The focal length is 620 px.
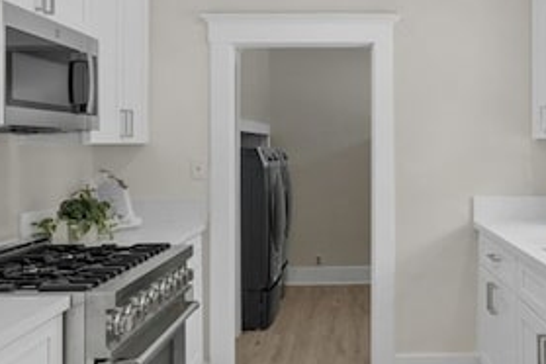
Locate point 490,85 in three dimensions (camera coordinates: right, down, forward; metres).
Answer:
(1.26, -0.56, 3.42)

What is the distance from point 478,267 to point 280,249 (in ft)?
6.12

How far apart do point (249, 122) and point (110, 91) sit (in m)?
1.82

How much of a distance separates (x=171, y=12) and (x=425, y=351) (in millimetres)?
2436

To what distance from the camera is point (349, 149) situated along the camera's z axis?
6.13 metres

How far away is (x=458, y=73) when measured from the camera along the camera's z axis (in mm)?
3436

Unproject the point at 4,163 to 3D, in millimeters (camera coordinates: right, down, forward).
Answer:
(-1128, -86, 2816)

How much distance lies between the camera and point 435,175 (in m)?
3.48

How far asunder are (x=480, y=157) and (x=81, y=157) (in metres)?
2.23

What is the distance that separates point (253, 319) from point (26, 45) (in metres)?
3.01

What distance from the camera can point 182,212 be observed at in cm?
366

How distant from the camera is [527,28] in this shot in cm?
338

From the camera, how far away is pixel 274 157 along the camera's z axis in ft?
15.8

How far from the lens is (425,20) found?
3443 mm

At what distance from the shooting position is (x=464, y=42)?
11.2 ft

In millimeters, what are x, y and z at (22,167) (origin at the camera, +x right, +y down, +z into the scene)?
(-1106, -72, 2950)

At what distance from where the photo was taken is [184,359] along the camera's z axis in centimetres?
287

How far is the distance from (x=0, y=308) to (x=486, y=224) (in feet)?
7.84
